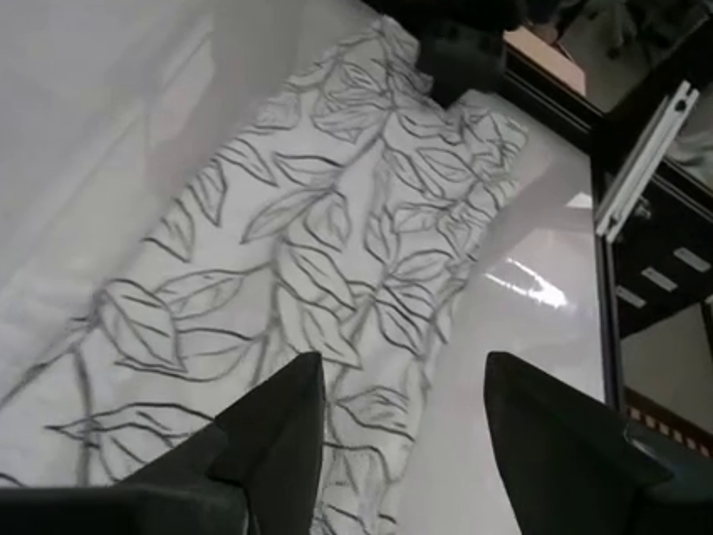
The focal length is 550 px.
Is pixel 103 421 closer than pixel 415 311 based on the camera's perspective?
Yes

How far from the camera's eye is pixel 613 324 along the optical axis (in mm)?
419

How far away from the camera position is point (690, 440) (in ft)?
5.919

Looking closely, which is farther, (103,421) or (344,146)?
(344,146)

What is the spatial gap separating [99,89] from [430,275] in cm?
22.0

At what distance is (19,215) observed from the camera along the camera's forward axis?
24.8 cm

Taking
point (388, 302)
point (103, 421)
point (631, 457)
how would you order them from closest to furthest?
point (631, 457)
point (103, 421)
point (388, 302)

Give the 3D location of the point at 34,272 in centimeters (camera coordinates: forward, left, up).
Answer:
(23.8, 14.2, -0.2)

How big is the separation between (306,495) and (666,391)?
2.141m

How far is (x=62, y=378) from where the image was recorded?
0.684 ft

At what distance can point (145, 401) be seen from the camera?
0.706 feet

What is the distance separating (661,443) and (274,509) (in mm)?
49

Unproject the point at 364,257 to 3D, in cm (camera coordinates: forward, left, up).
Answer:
(31.2, -0.5, 0.6)

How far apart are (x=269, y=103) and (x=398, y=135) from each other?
92 mm

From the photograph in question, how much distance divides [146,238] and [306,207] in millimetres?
91

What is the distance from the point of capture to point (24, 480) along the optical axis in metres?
0.185

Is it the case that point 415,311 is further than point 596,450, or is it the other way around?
point 415,311

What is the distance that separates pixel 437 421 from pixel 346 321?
0.076 metres

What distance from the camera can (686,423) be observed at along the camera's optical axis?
1.840m

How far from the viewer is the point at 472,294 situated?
1.196 ft

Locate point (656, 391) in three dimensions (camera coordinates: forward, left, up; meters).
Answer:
(1.854, -1.035, -0.429)

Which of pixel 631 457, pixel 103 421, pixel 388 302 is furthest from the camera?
pixel 388 302

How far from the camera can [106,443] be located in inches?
7.91
